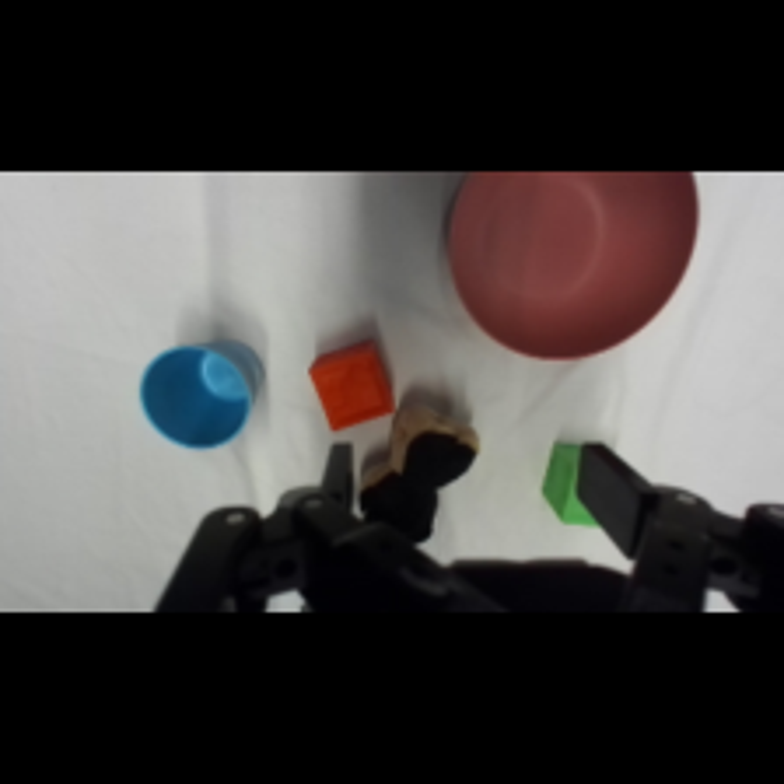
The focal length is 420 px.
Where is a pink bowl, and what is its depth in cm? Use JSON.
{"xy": [572, 260], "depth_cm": 36.0}
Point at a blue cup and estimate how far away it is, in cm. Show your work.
Pixel: (197, 393)
Edges: (141, 397), (250, 397)
Size in pixels = 250 - 141 = 109 px
True size ≈ 9.3 cm
Depth = focal length * true size / size in pixels = 420 * 9.3 / 109 = 35.8 cm
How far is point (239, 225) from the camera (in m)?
0.349
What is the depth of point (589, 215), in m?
0.349
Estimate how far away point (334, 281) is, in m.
0.364
